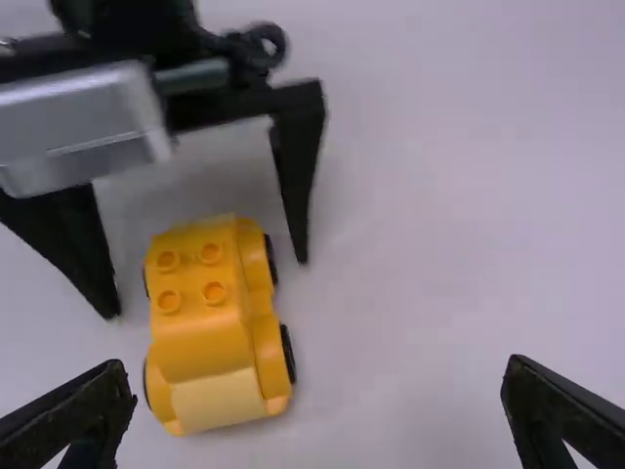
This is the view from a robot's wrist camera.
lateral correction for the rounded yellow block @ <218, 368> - 37 millimetres left
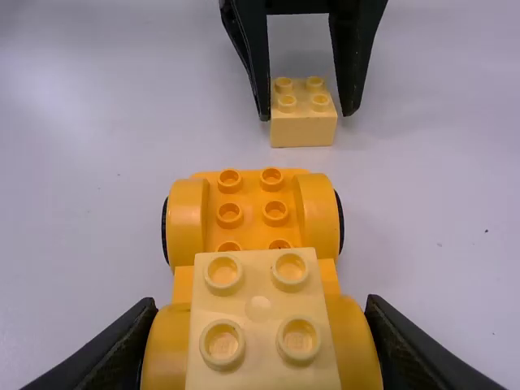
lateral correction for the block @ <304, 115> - 20 millimetres right
